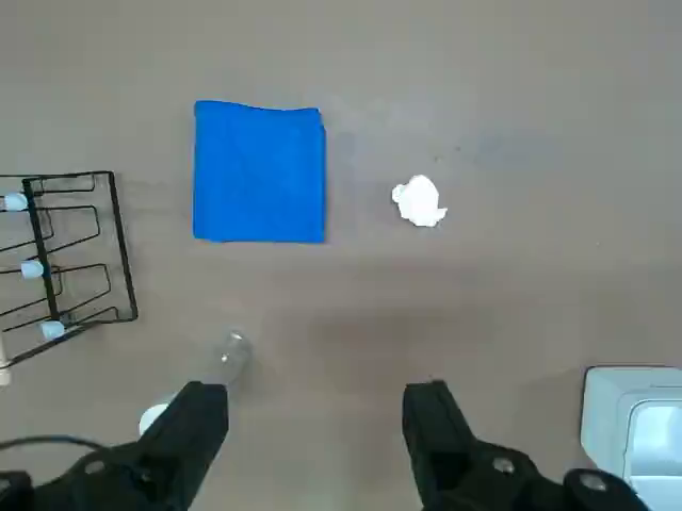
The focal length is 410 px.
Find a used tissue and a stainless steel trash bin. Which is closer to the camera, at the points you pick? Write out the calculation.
Used tissue: pixel (419, 201), depth: about 58.5 cm
Stainless steel trash bin: pixel (634, 421), depth: about 51.6 cm
Comparison: 51.6 < 58.5
Closer: stainless steel trash bin
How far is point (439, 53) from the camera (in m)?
0.555
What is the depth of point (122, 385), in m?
0.657
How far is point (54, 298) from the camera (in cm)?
62.6
